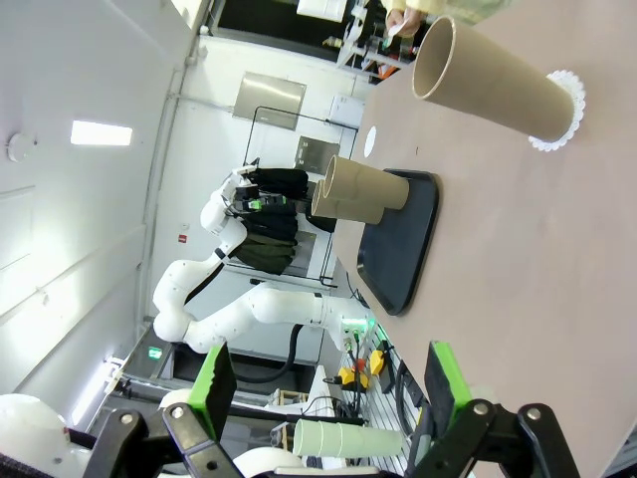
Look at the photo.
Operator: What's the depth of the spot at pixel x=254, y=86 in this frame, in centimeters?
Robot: The spot at pixel x=254, y=86 sits about 402.9 cm away.
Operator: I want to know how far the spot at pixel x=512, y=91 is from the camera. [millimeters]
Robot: It's 268 mm away.
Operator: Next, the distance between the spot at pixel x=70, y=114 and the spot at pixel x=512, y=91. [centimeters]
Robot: 272.6 cm or so.
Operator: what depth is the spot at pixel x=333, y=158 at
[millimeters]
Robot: 682 mm from the camera.
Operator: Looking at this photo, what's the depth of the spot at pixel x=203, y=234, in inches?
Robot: 171.3 in or so.
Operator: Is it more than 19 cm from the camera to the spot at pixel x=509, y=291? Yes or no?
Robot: yes
